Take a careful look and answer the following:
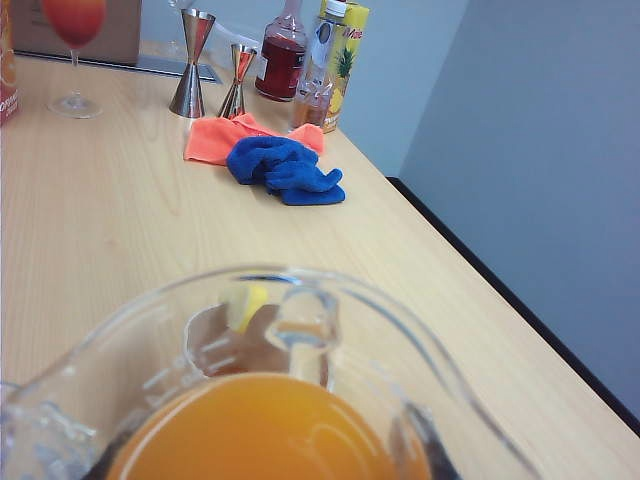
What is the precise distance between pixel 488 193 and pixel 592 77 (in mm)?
593

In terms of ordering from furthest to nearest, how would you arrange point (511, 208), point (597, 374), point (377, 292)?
point (511, 208)
point (597, 374)
point (377, 292)

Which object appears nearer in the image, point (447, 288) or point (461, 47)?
point (447, 288)

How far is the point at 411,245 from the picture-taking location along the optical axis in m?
0.638

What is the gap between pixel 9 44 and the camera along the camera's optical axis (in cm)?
54.3

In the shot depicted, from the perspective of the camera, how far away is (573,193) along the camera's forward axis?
1.628m

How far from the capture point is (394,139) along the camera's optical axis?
241.7 centimetres

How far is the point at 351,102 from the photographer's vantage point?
215.6cm

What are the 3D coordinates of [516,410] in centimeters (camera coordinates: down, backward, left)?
(16.4, -43.7, -18.2)

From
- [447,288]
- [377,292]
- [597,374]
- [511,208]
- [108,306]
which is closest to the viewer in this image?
[108,306]

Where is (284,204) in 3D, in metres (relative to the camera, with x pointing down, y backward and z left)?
(-0.048, -0.634, 0.058)

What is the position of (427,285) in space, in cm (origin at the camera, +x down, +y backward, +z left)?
(5.8, -56.7, -12.7)

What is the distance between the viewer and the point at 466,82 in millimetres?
2109

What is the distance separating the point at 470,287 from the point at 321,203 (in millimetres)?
235

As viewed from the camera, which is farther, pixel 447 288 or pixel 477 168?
pixel 477 168

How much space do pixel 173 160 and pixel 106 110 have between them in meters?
0.173

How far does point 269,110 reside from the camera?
910 millimetres

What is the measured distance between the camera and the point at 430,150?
7.710 ft

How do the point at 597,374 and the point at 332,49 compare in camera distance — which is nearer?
the point at 332,49

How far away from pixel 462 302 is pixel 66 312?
42.2 cm

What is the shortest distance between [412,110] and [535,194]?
0.835m

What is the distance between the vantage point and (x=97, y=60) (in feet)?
2.824

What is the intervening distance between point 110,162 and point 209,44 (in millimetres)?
627
